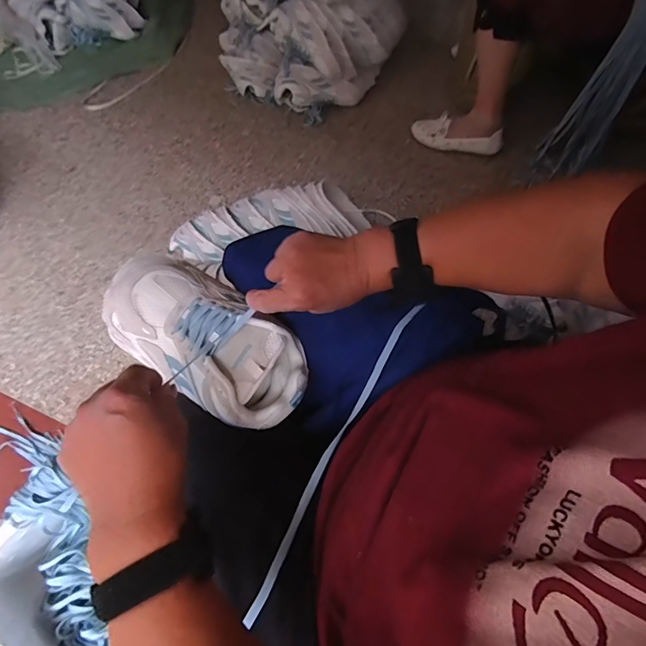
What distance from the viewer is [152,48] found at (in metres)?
1.335

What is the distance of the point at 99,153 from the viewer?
1130 millimetres

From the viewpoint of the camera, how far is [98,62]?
4.313 feet

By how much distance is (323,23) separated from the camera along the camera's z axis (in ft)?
3.594

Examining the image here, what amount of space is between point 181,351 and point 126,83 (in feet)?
4.017

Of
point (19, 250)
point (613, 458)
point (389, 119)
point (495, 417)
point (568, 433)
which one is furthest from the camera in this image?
point (389, 119)

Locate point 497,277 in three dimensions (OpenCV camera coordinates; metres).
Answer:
(0.143, -0.037, 0.346)

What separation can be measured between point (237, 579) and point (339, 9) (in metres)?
1.253

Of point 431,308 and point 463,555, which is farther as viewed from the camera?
point 431,308

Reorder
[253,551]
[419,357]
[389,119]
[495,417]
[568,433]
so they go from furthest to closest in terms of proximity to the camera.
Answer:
1. [389,119]
2. [419,357]
3. [253,551]
4. [495,417]
5. [568,433]

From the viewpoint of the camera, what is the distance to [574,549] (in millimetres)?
187

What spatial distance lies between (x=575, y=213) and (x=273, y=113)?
3.772 feet

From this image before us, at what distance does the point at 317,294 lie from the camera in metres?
0.375

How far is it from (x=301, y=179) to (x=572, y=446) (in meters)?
1.045

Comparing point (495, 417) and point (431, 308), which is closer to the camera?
point (495, 417)

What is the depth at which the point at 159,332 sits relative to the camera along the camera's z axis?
0.446 metres

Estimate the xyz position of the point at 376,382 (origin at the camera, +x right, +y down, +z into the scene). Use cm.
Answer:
(5.2, 5.9, 41.5)

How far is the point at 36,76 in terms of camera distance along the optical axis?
129.5 centimetres

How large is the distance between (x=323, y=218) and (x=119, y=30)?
3.272 feet

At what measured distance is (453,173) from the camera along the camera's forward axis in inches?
44.27

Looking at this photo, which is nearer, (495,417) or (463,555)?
(463,555)

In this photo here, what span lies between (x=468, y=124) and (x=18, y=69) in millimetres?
1360

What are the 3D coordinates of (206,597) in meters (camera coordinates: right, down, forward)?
(-0.070, 0.165, 0.253)
